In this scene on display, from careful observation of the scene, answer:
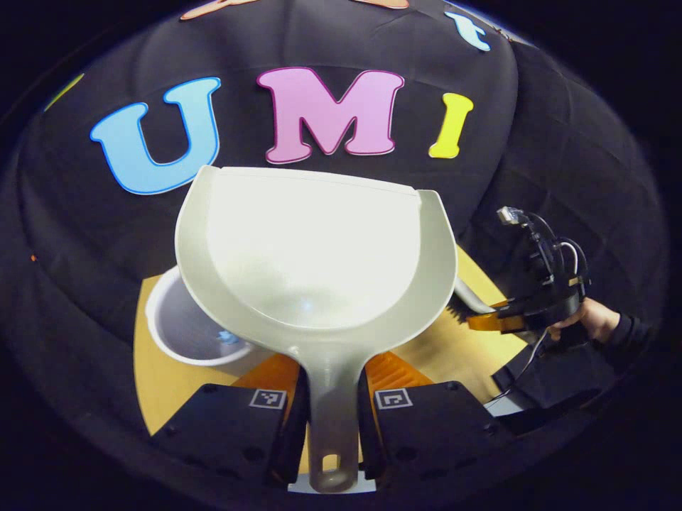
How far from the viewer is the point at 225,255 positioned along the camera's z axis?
0.452ft

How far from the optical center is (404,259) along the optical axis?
16.9 cm

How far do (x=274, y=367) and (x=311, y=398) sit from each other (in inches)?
1.00

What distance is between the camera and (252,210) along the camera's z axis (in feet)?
0.48

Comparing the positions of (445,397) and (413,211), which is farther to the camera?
(413,211)

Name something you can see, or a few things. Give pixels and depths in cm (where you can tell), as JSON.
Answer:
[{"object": "yellow wooden tabletop", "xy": [159, 387]}, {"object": "white round plastic garbage bin", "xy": [173, 333]}, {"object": "pale grey plastic dustpan", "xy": [312, 255], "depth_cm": 15.5}]

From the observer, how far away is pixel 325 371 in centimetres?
10.1

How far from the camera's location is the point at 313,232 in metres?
0.16

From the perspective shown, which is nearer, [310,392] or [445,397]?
[445,397]

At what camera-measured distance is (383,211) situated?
0.17 meters

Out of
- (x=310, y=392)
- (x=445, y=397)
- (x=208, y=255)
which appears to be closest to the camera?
(x=445, y=397)

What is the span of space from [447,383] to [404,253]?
116 millimetres

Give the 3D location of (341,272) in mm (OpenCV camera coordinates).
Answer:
(0, 14, 157)

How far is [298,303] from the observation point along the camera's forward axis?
14.4cm

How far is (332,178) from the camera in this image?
0.529 feet

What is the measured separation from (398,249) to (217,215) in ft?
0.45

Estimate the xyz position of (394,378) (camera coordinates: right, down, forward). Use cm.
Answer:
(2.6, 6.4, 8.9)

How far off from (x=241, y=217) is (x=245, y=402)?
0.423 feet
